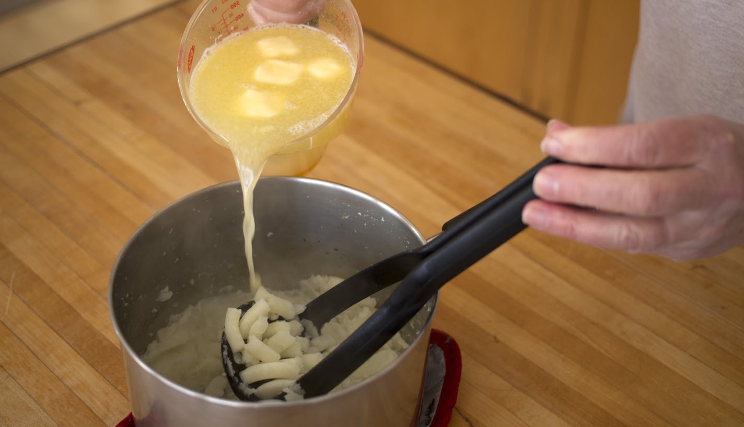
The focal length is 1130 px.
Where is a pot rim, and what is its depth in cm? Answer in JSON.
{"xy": [263, 402], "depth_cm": 62.3}
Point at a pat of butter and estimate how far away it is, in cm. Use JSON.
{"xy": [277, 72], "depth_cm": 75.5}
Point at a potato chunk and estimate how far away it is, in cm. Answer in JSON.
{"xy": [270, 372], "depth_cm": 70.2}
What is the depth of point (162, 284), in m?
0.764
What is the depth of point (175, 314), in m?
0.788
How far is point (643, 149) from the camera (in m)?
0.584
